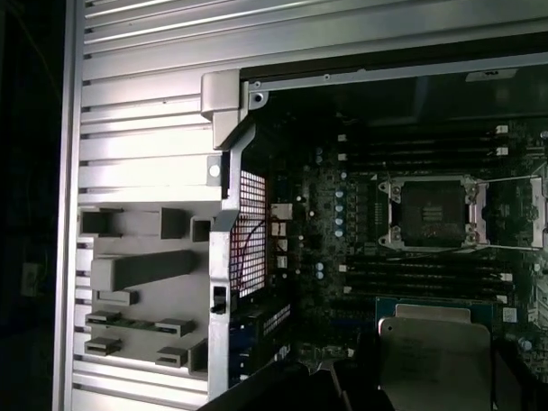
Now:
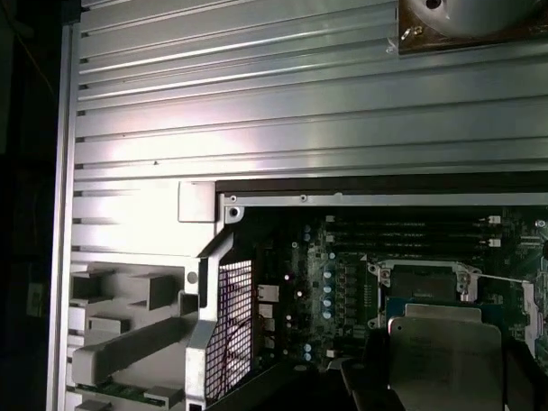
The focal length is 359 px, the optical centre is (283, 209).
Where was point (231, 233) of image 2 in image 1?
[253, 125]
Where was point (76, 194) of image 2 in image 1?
[82, 137]
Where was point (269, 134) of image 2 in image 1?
hidden
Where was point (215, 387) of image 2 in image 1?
[236, 277]
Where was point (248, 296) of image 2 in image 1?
[262, 212]
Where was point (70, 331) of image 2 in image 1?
[78, 272]
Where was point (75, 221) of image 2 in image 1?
[82, 163]
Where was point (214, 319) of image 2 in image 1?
[236, 209]
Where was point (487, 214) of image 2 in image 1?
[495, 125]
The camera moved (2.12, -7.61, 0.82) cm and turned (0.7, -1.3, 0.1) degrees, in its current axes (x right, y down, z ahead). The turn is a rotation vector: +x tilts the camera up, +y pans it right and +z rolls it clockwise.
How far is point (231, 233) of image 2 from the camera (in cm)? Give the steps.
In image 1: (253, 125)
Lens distortion: small
Without the rotation = (253, 125) rotated by (-0.7, 1.3, -0.1) degrees = (261, 130)
Disparity in y = 130 − 233 = -103 px
Pixels from centre = 130 − 209 = -79 px
Depth = (focal length × move down − pixels from centre × move ahead) / disparity = (359 × (-7.61) − (-79) × 0.82) / (-103) = (-2731.99 − (-64.78)) / (-103) = -2667.21 / (-103) = 25.9 cm
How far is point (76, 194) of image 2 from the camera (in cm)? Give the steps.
In image 1: (82, 137)
Lens distortion: small
Without the rotation = (82, 137) rotated by (-0.7, 1.3, -0.1) degrees = (93, 143)
Disparity in y = 143 − 194 = -51 px
Pixels from centre = 143 − 209 = -66 px
Depth = (focal length × move down − pixels from centre × move ahead) / disparity = (359 × (-7.61) − (-66) × 0.82) / (-51) = (-2731.99 − (-54.12)) / (-51) = -2677.87 / (-51) = 52.5 cm
